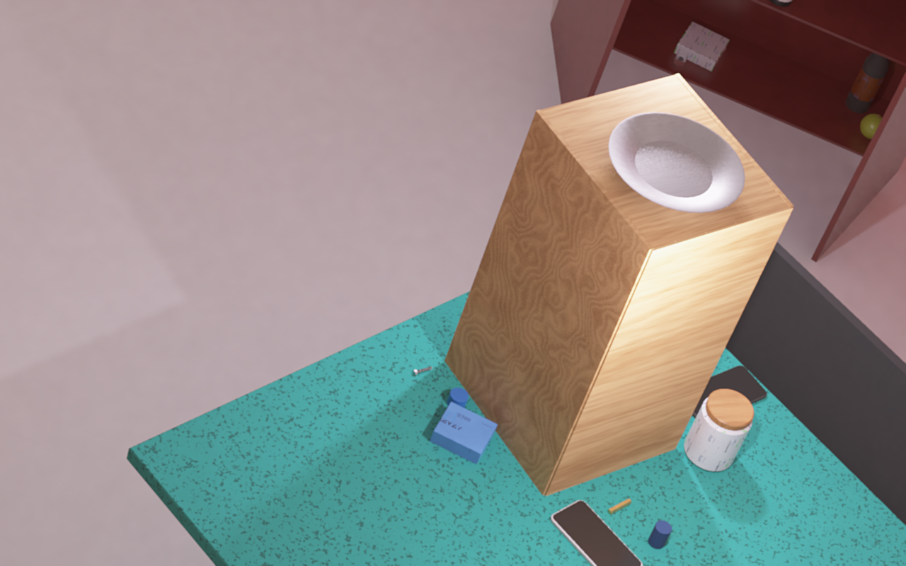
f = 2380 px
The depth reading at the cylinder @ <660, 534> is 3.8 meters.
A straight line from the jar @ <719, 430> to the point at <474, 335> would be 0.4 meters long.
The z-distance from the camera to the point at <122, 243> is 4.9 meters.
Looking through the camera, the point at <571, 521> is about 3.8 meters away.
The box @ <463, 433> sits 3.9 meters from the camera.
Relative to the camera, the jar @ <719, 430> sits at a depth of 3.9 meters.
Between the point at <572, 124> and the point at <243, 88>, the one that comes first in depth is the point at <572, 124>.
